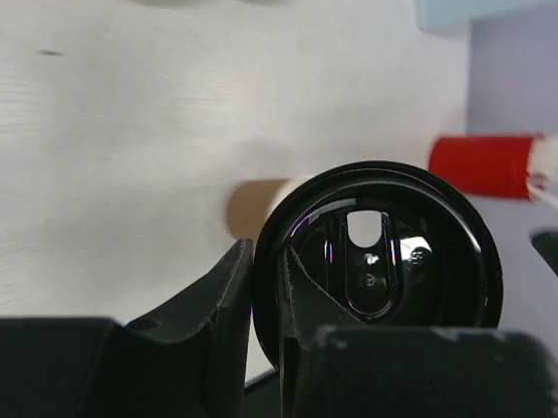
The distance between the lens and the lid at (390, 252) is 0.153 meters.
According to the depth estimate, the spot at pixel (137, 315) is 0.353 meters from the camera.
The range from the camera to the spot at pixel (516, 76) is 0.724 meters.
